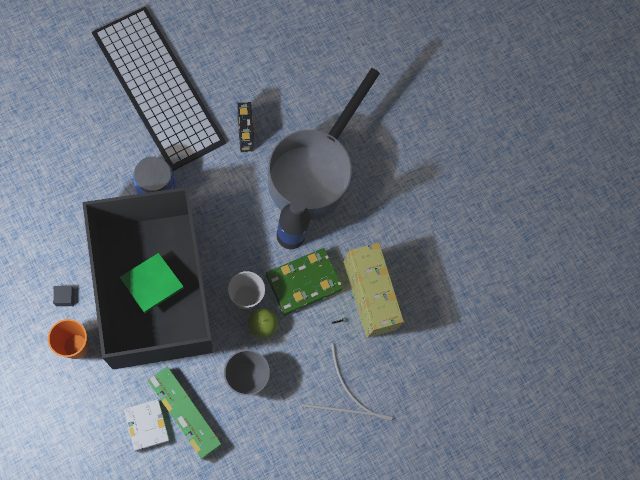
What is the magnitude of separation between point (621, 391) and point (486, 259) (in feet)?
1.272

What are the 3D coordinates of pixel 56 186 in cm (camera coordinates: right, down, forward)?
(-54.6, -11.1, 203.1)

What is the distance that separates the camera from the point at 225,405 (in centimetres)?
195.1

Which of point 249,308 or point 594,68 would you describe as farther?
point 594,68

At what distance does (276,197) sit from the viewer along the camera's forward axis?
2007 mm

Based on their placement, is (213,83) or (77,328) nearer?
(77,328)

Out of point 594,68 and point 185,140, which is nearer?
point 185,140

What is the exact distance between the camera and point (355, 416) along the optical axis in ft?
6.460

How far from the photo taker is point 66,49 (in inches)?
83.03

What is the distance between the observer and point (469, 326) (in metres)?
2.037

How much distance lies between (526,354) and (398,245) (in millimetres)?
348

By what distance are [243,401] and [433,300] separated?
0.444 m

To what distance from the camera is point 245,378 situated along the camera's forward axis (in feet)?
6.443

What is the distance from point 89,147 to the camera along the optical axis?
6.755ft

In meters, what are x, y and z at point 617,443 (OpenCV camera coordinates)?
(0.608, 0.416, 2.004)

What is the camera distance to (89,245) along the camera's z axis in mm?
1834

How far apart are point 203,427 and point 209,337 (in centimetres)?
20.3

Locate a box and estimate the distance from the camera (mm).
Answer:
[304,281], 1995 mm
